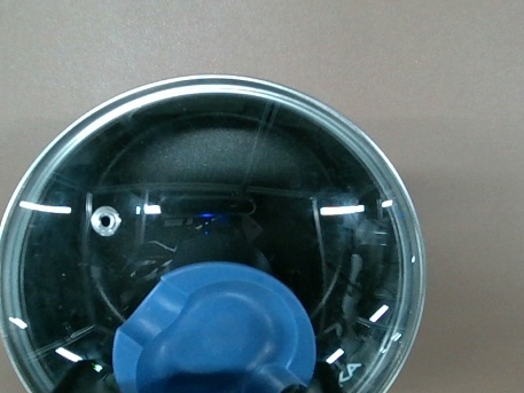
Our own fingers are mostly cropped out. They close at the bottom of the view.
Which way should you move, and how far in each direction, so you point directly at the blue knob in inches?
0.2 inches right / 0.8 inches up.
